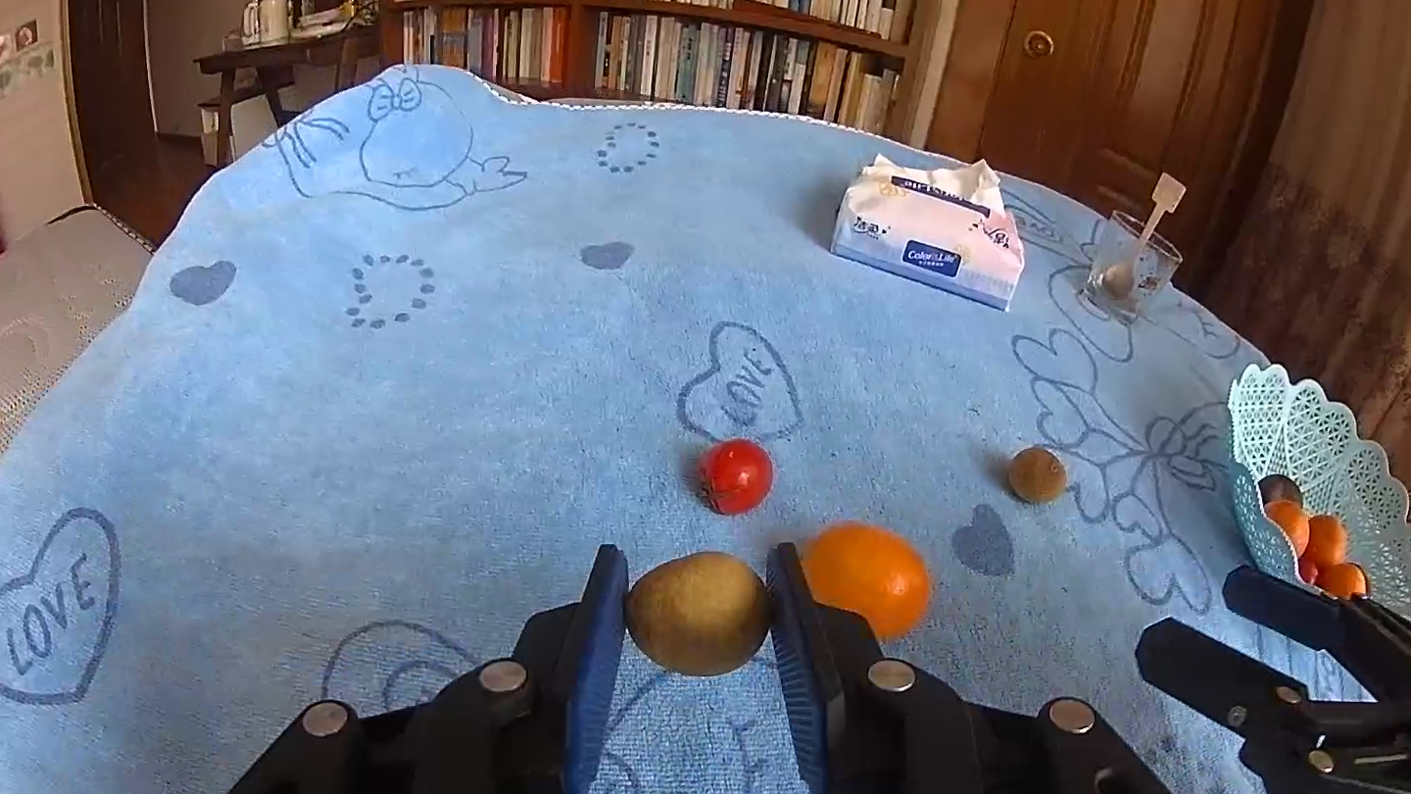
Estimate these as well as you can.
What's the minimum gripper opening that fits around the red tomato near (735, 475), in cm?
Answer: It's about 2.8 centimeters across.
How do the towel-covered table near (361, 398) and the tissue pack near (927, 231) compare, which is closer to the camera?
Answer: Closer: the towel-covered table
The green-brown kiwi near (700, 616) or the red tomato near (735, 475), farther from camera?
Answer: I'd go with the red tomato.
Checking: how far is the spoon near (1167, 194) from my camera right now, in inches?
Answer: Approximately 15.1 inches.
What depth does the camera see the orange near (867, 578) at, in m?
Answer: Depth: 0.175 meters.
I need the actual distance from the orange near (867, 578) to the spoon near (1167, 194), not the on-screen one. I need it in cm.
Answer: approx 48.0 centimeters
